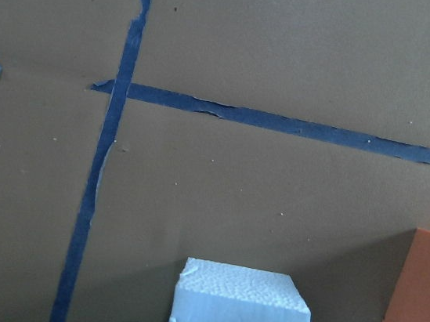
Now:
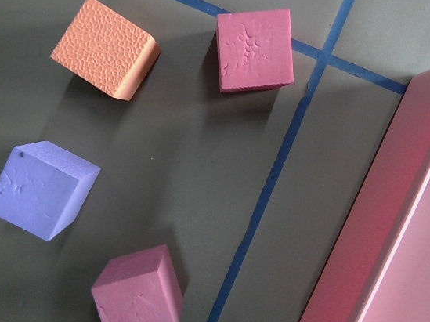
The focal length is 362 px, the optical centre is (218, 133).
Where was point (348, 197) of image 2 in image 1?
out of view
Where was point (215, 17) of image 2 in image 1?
out of view
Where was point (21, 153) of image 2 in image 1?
out of view
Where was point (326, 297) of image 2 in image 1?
out of view
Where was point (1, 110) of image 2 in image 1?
out of view
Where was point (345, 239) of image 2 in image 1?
out of view
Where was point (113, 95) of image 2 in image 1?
out of view
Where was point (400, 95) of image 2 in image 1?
out of view
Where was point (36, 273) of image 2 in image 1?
out of view
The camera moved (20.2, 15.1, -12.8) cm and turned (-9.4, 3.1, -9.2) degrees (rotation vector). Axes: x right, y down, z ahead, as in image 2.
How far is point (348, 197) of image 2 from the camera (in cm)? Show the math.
Same point in image 1: out of view, so can't triangulate
Depth: about 36.5 cm
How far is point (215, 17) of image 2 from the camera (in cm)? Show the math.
Same point in image 1: out of view, so can't triangulate
Depth: about 35.3 cm
